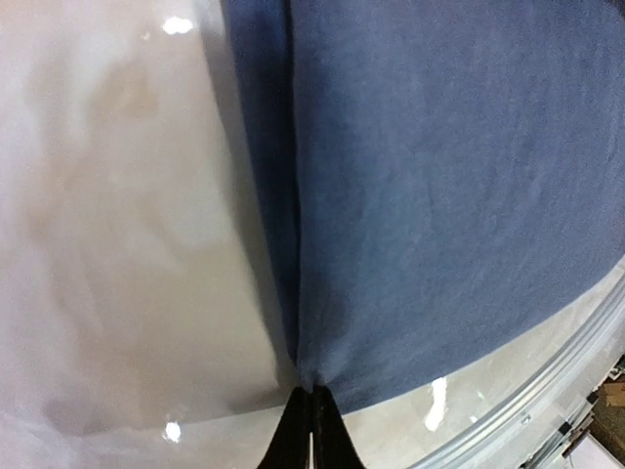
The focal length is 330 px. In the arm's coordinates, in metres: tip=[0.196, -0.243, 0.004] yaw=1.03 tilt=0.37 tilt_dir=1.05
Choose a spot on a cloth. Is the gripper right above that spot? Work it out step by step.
Cloth: pixel (437, 146)
Spot straight below the gripper: (306, 392)
Error right in the image: about 0.036 m
Error up in the image: about 0.073 m
Image right, in the arm's axes = (cos(yaw), sin(yaw)) = (cos(1.03), sin(1.03)) = (0.515, 0.857)
Image up, in the arm's axes = (-sin(yaw), cos(yaw)) = (-0.857, 0.515)
Move = error right * image right + error up * image up = 0.036 * (0.515, 0.857) + 0.073 * (-0.857, 0.515) = (-0.044, 0.068) m
Goal = tip + move = (0.196, -0.243) + (-0.044, 0.068) = (0.152, -0.175) m
Distance to move = sqrt((-0.044)^2 + 0.068^2) = 0.081 m
Lined up (within 0.02 m)? 0.081 >= 0.02, so no
